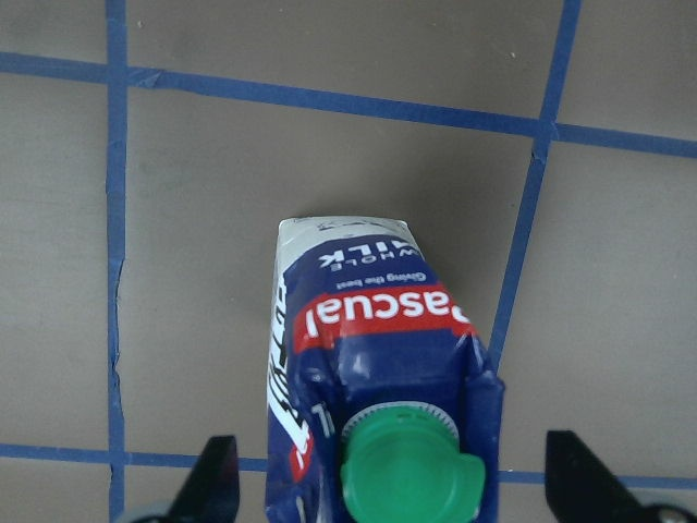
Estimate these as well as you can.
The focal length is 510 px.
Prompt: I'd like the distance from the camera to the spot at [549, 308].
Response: Around 32.6 centimeters.

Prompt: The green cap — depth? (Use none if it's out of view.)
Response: Around 12.1 centimeters.

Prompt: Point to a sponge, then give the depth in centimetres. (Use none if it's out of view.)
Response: none

